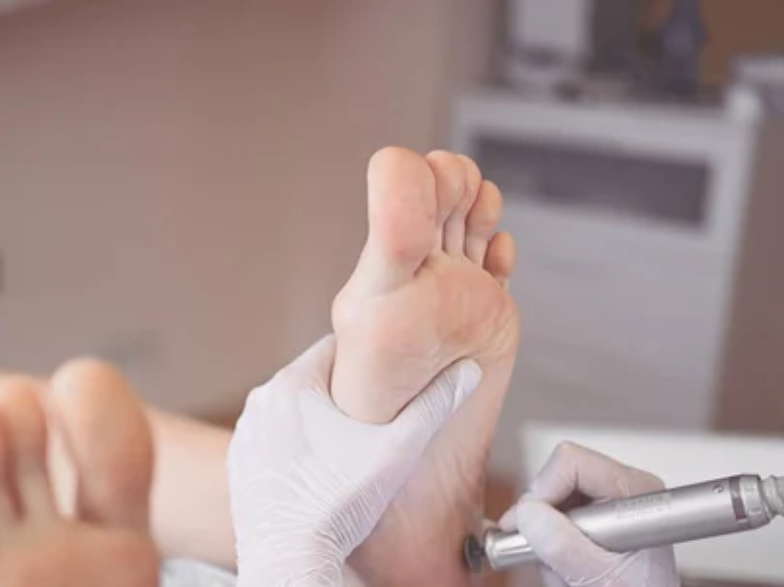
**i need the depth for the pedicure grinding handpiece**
Approximately 78.3 cm.

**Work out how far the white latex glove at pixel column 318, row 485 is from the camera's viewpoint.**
The white latex glove at pixel column 318, row 485 sits about 82.9 cm away.

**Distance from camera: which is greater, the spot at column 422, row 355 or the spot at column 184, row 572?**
The spot at column 184, row 572 is further away.

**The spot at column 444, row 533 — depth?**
Looks like 87.8 cm.

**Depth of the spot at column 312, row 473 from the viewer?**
Maybe 83.1 cm.

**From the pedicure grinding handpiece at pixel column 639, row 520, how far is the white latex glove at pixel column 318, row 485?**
My estimate is 15.1 cm.

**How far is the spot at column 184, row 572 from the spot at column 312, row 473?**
Somewhere around 19.1 cm.

